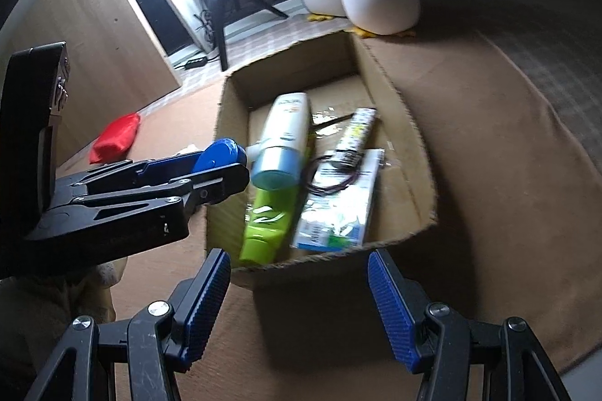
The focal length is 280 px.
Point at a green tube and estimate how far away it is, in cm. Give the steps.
Pixel: (272, 214)
Opposite edges: (248, 219), (289, 230)
Apparent size = sqrt((289 - 248)^2 + (230 - 219)^2) = 42 px
Actual size: about 3.8 cm
Depth = focal length * actual size / apparent size = 280 * 3.8 / 42 = 25.3 cm
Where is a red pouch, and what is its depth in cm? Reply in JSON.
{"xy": [116, 140], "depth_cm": 43.0}
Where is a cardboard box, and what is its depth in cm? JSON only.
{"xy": [333, 68], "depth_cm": 33.7}
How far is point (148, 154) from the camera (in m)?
0.429
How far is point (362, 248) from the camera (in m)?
0.157
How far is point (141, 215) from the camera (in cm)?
10.5
